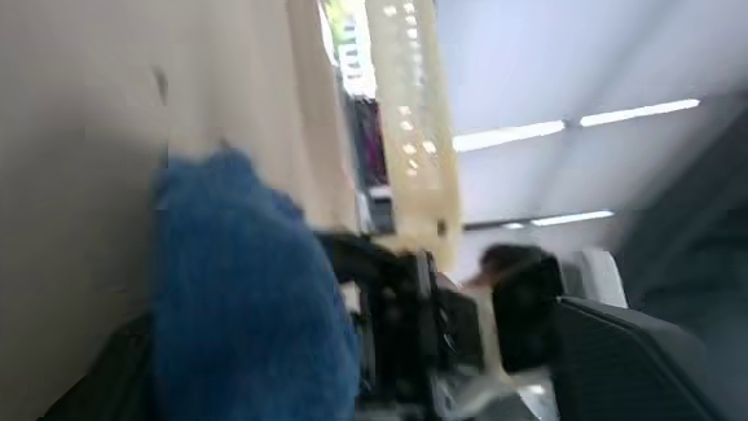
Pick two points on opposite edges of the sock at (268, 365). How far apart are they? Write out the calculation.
Actual size ≈ 3.3 cm
Endpoints: (150, 365), (356, 365)
Size in pixels = 356 − 150 = 206 px
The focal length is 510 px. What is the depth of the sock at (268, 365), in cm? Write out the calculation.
Distance from the camera = focal length × actual size ÷ size in pixels = 510 × 3.3 ÷ 206 = 8.2 cm
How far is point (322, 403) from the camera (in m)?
0.08
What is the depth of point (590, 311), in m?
0.08
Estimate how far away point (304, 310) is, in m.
0.08
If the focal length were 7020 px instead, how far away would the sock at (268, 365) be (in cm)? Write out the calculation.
Distance from the camera = focal length × actual size ÷ size in pixels = 7020 × 3.3 ÷ 206 = 112.5 cm
